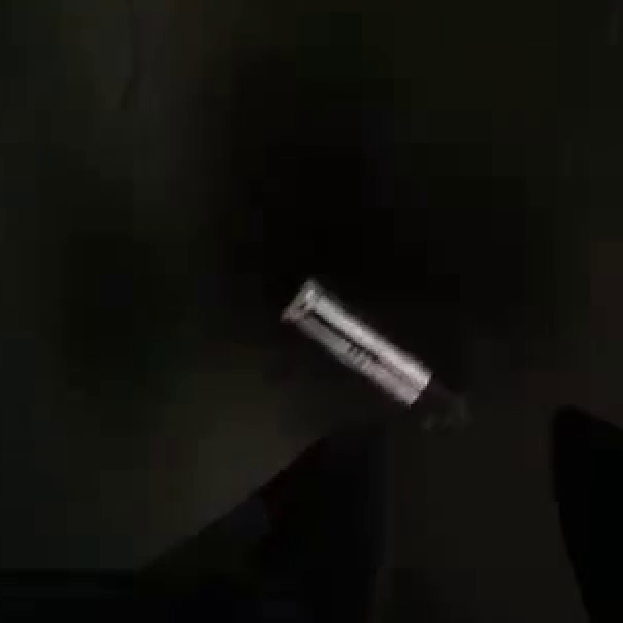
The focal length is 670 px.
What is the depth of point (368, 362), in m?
0.14
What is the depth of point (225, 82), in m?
0.12
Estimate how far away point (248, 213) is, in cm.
12.6
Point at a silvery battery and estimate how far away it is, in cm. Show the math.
Pixel: (319, 315)
Opposite edges: (295, 298), (423, 391)
Size in the image = √((423 - 295)² + (391 - 298)²) = 158 px
Actual size ≈ 3.3 cm
Distance = focal length · actual size / size in the image = 670 · 3.3 / 158 = 14.0 cm
